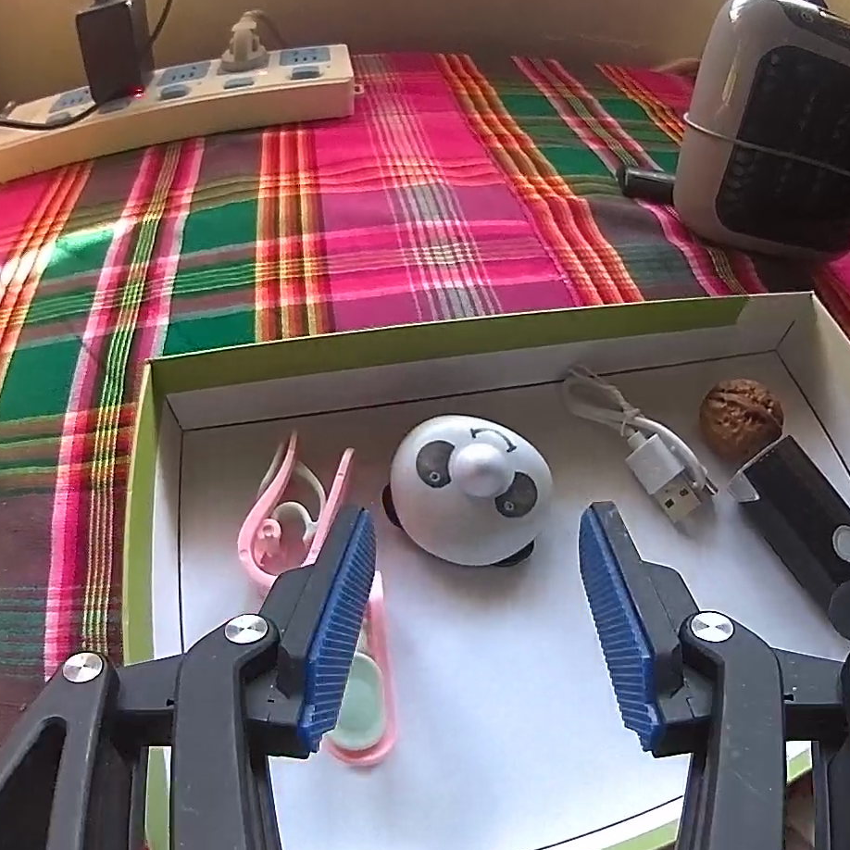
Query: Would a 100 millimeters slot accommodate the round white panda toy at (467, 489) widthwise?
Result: Yes.
